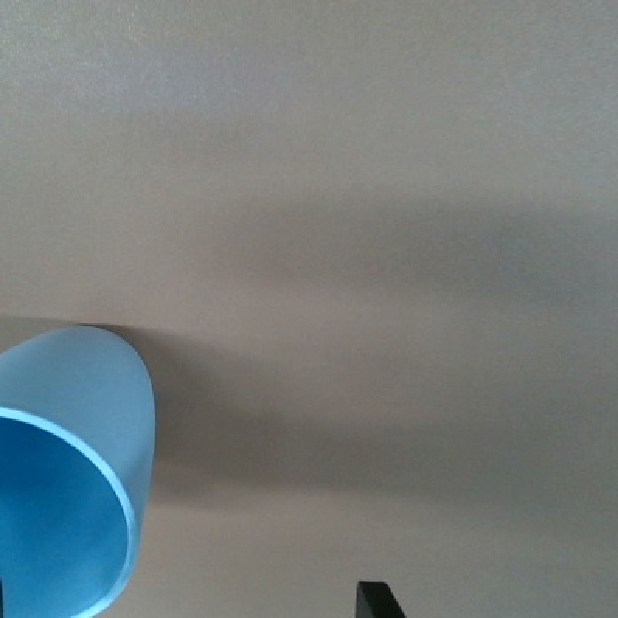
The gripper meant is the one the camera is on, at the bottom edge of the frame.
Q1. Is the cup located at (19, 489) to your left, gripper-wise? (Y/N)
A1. Y

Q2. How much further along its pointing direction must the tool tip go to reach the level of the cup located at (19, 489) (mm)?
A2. Still 68 mm.

